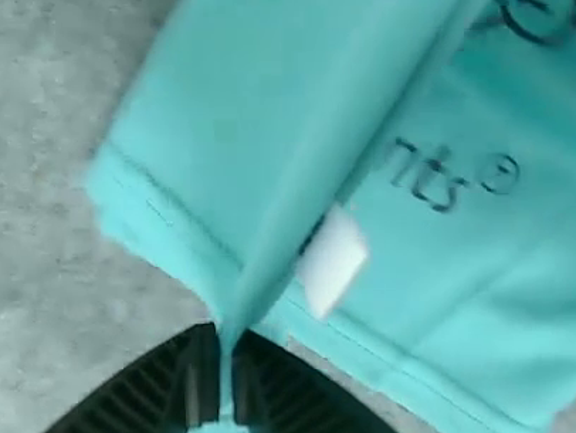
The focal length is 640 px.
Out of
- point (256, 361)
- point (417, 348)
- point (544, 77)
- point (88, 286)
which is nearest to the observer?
point (256, 361)

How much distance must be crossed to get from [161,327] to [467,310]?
10.0 cm

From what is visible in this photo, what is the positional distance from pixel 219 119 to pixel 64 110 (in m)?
0.06

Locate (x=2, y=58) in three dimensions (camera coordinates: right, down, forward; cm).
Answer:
(-8.9, -4.9, 19.7)

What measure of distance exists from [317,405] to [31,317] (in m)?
0.15

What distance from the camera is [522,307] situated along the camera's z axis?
0.17m

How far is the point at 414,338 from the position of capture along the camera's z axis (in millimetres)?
182

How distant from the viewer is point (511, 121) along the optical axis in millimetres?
163

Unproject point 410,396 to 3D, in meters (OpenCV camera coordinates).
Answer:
(0.036, 0.052, 0.187)

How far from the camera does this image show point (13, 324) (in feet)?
0.74

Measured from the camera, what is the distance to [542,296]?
0.17 meters

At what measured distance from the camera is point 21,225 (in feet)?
0.70

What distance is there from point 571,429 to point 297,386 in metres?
0.13

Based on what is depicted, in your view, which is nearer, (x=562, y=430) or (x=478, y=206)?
(x=478, y=206)

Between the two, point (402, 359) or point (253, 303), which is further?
point (402, 359)

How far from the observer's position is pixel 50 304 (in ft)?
0.72

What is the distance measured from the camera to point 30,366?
0.23m

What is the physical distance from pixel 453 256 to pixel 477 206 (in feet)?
0.05

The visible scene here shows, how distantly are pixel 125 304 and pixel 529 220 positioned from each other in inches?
5.08

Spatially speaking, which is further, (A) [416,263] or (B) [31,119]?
(B) [31,119]

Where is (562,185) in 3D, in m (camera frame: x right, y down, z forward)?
(0.069, -0.008, 0.166)

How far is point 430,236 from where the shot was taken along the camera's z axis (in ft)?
0.57

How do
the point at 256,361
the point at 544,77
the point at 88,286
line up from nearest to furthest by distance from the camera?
the point at 256,361 < the point at 544,77 < the point at 88,286
